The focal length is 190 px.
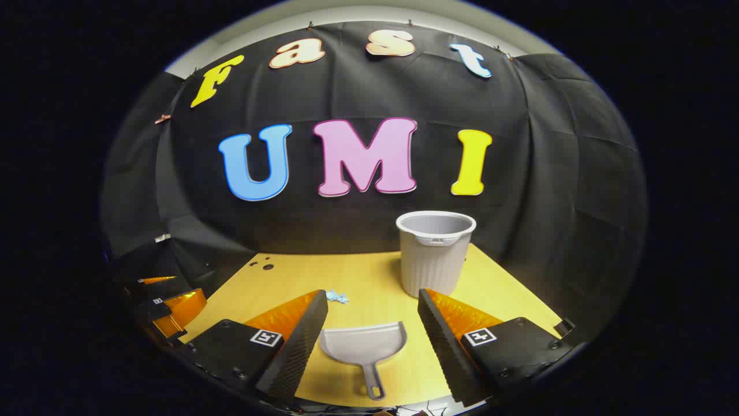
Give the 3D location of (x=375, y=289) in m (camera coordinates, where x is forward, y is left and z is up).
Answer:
(0.570, -0.017, -0.292)

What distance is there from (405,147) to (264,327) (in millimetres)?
729

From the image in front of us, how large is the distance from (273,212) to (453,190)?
31.38 inches

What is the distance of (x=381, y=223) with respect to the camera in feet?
2.567

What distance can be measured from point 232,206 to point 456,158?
104.0 centimetres

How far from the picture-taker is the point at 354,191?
726 mm

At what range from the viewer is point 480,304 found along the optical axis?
419 mm

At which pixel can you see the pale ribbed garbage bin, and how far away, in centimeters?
(435, 252), 42.8 centimeters

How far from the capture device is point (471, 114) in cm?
62.5

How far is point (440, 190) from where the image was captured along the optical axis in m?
0.746

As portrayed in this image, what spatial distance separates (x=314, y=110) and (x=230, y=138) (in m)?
0.409

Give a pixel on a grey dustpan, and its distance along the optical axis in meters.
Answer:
[363,349], 0.316 meters

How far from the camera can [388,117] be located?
2.060 feet

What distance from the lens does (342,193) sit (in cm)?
72.3

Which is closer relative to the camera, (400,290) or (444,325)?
(444,325)

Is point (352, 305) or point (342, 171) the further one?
point (342, 171)

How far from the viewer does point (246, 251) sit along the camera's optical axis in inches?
30.44

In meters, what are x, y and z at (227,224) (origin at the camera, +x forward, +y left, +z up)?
(0.715, 0.708, -0.066)

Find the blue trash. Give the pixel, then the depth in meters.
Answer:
(336, 297), 0.511 meters

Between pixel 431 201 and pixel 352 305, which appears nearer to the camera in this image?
pixel 352 305
